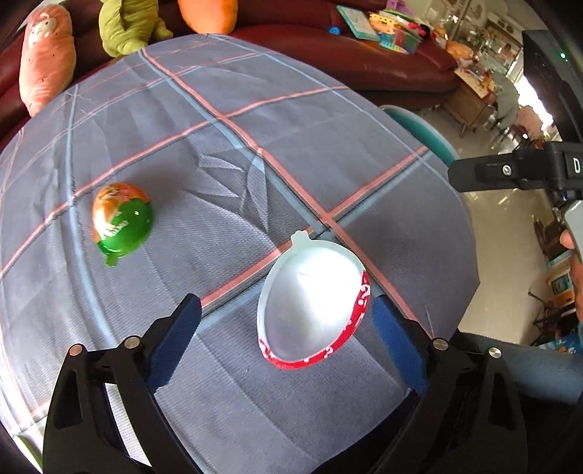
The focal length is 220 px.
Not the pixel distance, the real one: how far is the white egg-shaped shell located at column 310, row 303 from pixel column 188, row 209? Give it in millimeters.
About 103 mm.

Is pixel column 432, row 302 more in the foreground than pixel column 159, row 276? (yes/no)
No.

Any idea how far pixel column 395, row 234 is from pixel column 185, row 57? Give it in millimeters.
About 432 mm.

